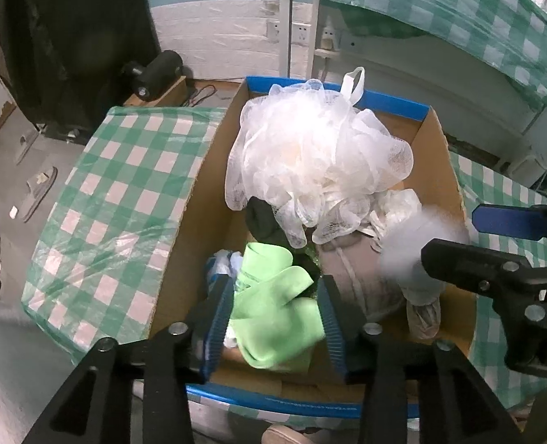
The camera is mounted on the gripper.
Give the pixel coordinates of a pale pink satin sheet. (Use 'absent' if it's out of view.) absent
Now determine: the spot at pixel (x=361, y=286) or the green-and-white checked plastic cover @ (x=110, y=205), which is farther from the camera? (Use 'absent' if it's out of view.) The green-and-white checked plastic cover @ (x=110, y=205).
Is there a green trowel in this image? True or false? False.
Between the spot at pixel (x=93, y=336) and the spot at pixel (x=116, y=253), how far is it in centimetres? Approx. 11.5 cm.
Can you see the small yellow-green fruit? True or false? False.
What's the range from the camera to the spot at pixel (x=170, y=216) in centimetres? Approx. 31.1 cm.
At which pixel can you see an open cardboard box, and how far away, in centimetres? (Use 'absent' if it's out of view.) (x=192, y=226), 19.1 cm
